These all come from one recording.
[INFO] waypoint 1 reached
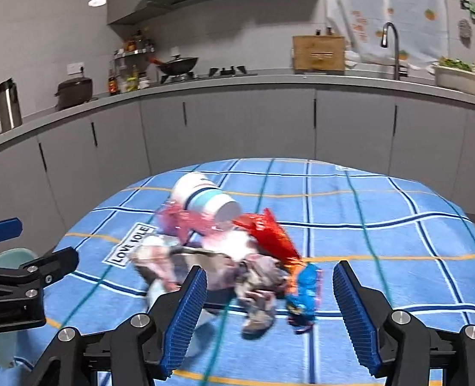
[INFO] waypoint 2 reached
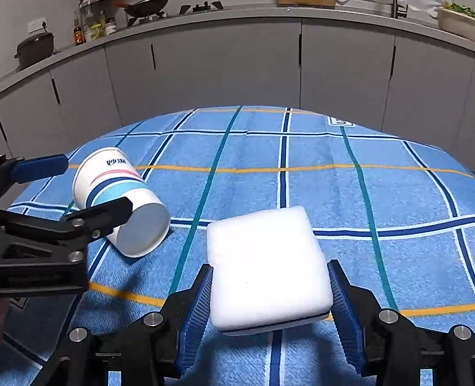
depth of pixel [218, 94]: 1.37 m
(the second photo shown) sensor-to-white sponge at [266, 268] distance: 0.11 m
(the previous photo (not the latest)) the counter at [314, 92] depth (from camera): 1.29 m
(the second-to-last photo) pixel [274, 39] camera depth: 1.74 m
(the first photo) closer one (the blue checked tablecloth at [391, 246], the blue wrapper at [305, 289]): the blue wrapper
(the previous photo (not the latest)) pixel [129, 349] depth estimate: 0.06 m
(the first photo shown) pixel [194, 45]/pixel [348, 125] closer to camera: pixel [348, 125]
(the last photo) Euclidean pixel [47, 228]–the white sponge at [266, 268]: 0.11 m
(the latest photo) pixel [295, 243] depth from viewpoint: 0.12 m
